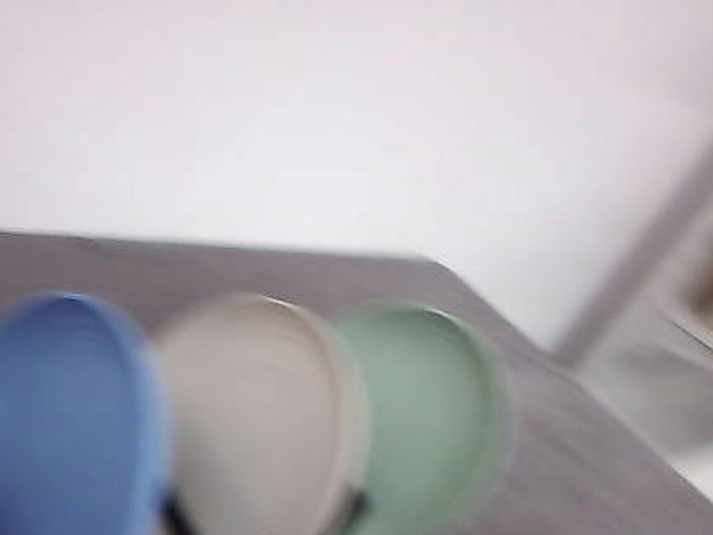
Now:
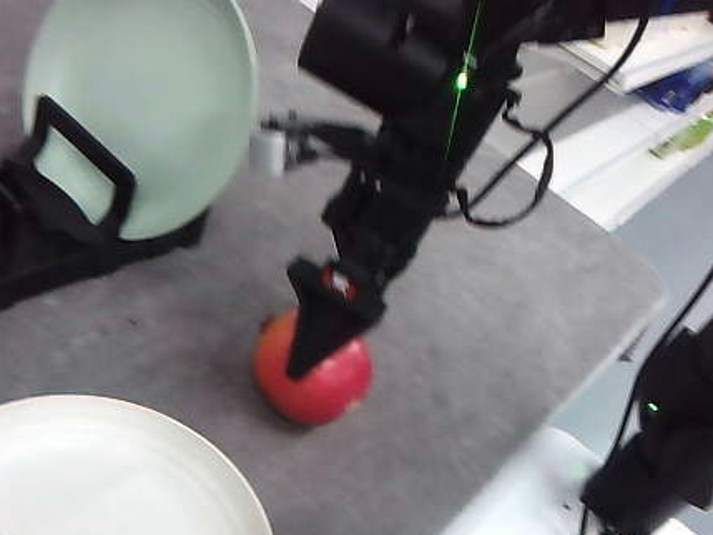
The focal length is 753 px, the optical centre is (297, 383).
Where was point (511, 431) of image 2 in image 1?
out of view
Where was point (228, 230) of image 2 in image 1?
out of view
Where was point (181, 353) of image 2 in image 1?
out of view
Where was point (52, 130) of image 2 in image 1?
hidden
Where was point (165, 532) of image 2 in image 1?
out of view
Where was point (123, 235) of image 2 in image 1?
out of view
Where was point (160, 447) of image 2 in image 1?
out of view
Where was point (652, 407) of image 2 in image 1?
out of view
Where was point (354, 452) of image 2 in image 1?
out of view
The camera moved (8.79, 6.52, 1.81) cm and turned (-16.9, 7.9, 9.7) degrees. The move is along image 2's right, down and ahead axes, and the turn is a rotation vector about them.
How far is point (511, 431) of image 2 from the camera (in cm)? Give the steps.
In image 1: out of view, so can't triangulate
Estimated depth ≈ 61.9 cm
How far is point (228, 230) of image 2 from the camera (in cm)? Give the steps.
In image 1: out of view, so can't triangulate
Estimated depth ≈ 66.6 cm
